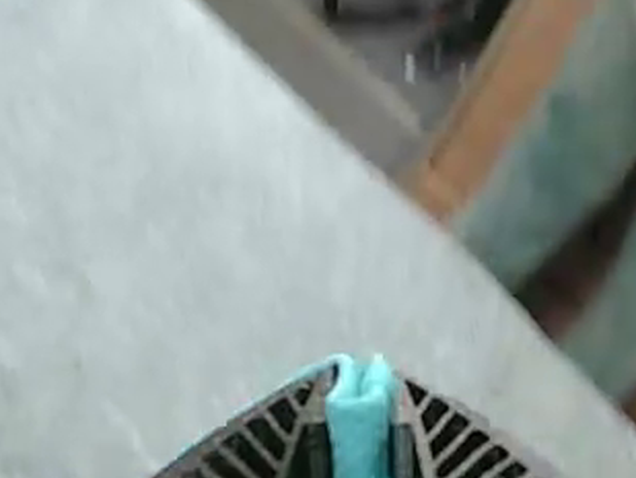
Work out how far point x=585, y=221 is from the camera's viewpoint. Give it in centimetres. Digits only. 107.3
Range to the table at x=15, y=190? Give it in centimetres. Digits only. 52.0
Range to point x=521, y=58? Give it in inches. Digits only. 46.8
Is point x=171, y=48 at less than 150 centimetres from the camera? Yes.
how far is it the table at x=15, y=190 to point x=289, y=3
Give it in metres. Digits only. 1.424
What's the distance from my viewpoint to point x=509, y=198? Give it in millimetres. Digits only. 1077
